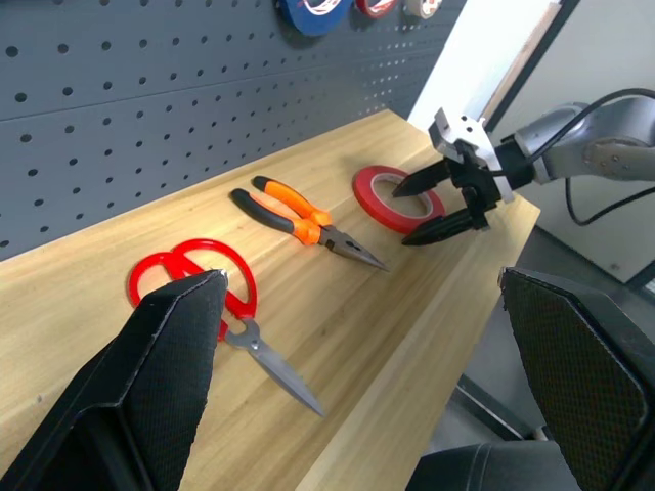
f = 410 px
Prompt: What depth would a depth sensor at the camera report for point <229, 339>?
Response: Its depth is about 27.3 cm.

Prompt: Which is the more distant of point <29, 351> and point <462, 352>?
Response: Point <462, 352> sits farther back.

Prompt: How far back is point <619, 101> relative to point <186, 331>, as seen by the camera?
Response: About 26.4 cm.

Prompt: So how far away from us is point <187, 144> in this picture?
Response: 34.9 cm.

